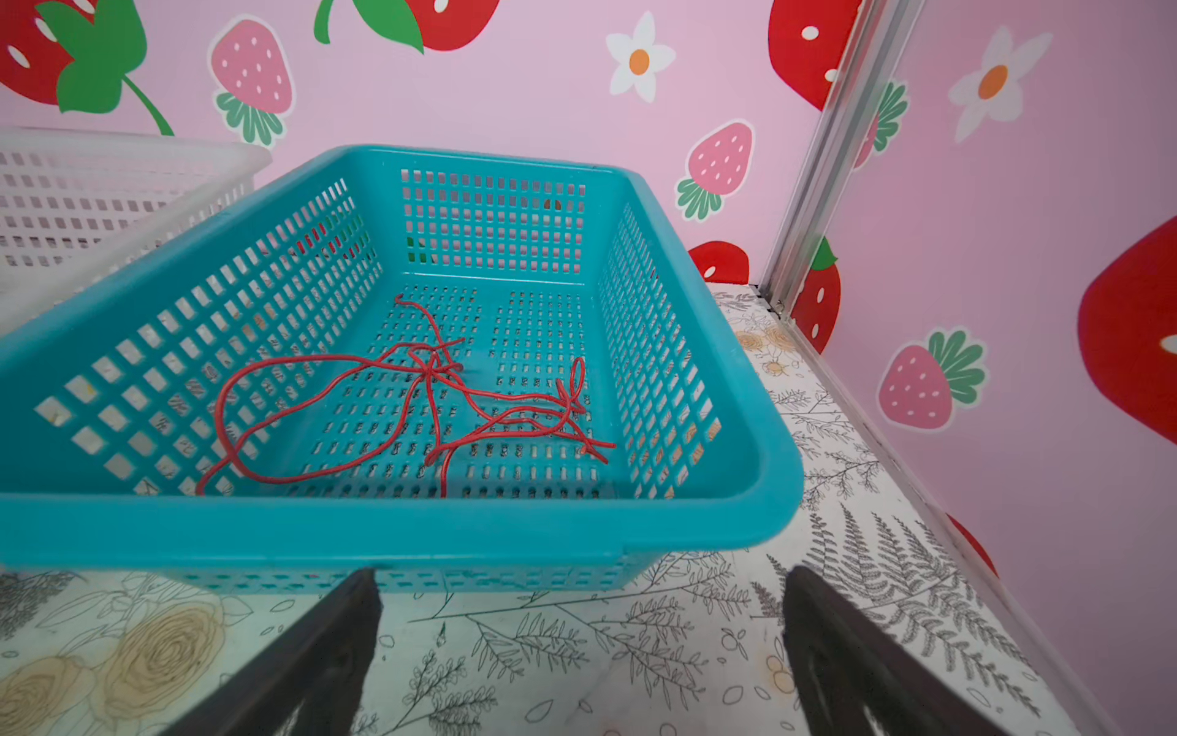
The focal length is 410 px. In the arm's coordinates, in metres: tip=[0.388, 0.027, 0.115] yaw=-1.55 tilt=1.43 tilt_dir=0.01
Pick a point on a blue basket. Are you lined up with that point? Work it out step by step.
Blue basket: pixel (541, 254)
Where the gripper would land if it went straight down: below the image
Gap right in the image: about -0.029 m
Gap up in the image: about 0.328 m
Image right, in the arm's axes = (cos(yaw), sin(yaw)) = (cos(-1.55), sin(-1.55)) = (0.021, -1.000)
Image up, in the arm's axes = (-sin(yaw), cos(yaw)) = (1.000, 0.021)
Move = gap right * image right + gap up * image up = -0.029 * (0.021, -1.000) + 0.328 * (1.000, 0.021) = (0.327, 0.036) m
Target = tip + move = (0.388, 0.027) + (0.327, 0.036) = (0.715, 0.063) m
Length of the move = sqrt(0.327^2 + 0.036^2) = 0.329 m
Lined up (within 0.02 m)? 0.329 >= 0.02, so no
